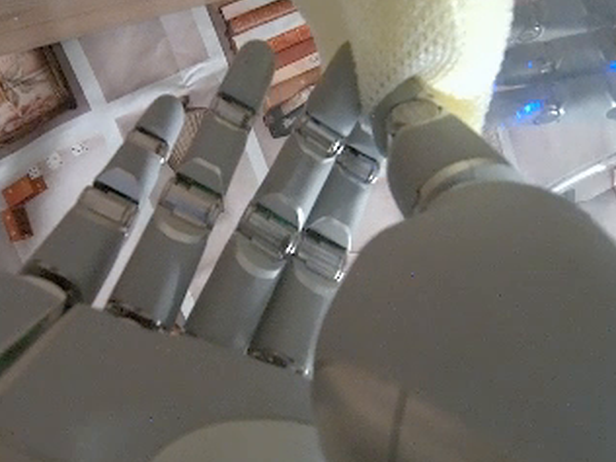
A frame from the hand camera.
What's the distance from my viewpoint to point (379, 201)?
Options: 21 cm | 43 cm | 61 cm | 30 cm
61 cm

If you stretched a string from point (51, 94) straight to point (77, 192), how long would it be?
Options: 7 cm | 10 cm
10 cm

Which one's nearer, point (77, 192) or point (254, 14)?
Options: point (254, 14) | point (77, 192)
point (77, 192)

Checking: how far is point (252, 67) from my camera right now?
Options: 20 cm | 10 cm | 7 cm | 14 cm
14 cm

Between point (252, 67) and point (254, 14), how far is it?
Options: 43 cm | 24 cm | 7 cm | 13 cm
43 cm

